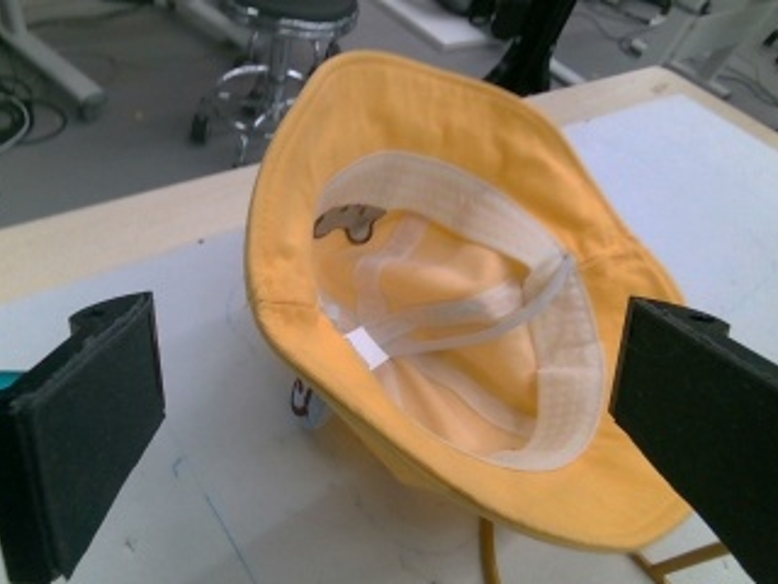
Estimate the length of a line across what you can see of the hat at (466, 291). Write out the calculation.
Actual size ≈ 18.8 cm
Endpoints: (292, 108), (682, 519)
Apparent size = √((682 − 292)² + (519 − 108)²) = 567 px
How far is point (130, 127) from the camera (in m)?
1.39
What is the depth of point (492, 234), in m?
0.27
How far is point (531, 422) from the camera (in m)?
0.26
